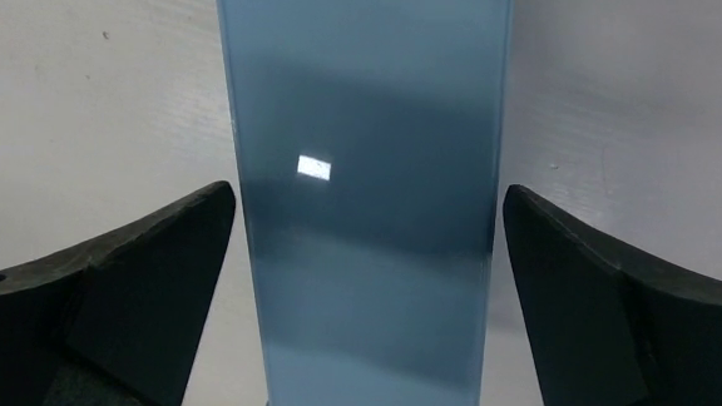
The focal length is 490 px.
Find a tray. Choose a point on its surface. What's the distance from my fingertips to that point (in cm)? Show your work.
Where the fingertips would meet: pixel (366, 195), depth ~ 14.9 cm
Tray: pixel (362, 85), depth ~ 12.7 cm
Forward = object depth - fingertip depth = 12.7 - 14.9 = -2.2 cm
Right of the fingertips ~ 0.0 cm
Down from the fingertips ~ -3.1 cm
Total distance = sqrt(forward**2 + right**2 + down**2) = sqrt((-2.2)**2 + 0.0**2 + (-3.1)**2) = 3.8 cm
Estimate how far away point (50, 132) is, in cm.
22.8
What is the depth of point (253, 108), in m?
0.132
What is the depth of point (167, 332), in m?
0.107
